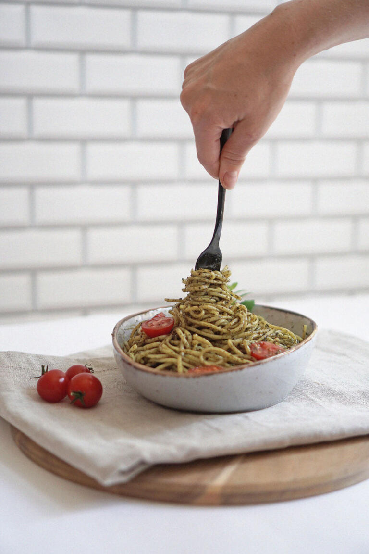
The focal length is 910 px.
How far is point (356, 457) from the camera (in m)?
0.724
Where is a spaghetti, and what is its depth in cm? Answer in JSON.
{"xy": [207, 328], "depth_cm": 87.5}
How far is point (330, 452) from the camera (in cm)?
73.1
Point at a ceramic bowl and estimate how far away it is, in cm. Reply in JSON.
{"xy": [225, 382], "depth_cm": 75.2}
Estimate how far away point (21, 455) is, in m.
0.748
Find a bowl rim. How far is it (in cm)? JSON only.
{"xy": [219, 372], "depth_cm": 74.8}
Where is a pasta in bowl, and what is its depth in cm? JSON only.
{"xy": [214, 349], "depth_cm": 82.4}
